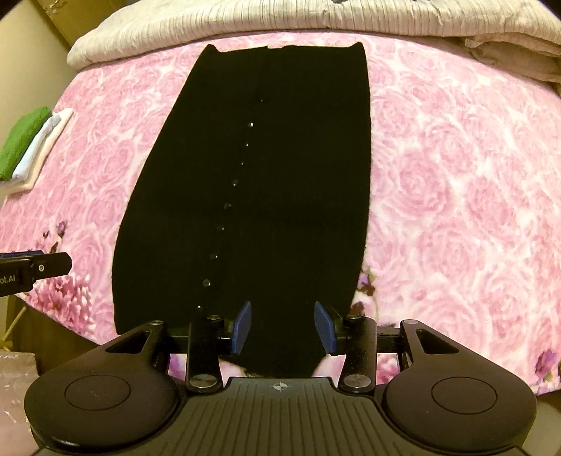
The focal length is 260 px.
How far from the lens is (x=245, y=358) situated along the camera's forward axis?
0.291 metres

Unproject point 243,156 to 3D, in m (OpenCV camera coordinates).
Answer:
(-0.052, -0.125, 0.373)

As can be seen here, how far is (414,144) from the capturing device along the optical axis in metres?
0.354

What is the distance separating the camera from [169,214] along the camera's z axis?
0.359 m

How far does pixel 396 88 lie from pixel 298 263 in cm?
38.4

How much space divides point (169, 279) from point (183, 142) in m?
0.237

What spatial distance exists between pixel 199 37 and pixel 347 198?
632 mm

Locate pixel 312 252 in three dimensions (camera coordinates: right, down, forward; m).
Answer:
(0.042, 0.016, 0.312)

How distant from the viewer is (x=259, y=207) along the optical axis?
1.118 feet

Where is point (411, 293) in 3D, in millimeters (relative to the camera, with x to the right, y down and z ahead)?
(163, 67, 278)

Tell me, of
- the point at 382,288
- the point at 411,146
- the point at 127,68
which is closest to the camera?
the point at 382,288

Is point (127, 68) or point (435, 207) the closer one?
point (435, 207)

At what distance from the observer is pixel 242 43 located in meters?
0.498

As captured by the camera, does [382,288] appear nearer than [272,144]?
Yes

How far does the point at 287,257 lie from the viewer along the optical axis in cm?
31.2

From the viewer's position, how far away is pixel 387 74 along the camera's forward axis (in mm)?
401

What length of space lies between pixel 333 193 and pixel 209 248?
0.181 m

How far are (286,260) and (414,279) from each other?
0.537 ft

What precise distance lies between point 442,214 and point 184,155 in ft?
1.355

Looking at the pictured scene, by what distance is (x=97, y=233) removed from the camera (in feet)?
1.260

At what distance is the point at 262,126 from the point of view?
0.388m

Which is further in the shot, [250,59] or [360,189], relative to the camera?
[250,59]

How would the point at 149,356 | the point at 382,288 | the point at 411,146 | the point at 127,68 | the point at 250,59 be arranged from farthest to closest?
the point at 127,68 → the point at 250,59 → the point at 411,146 → the point at 382,288 → the point at 149,356
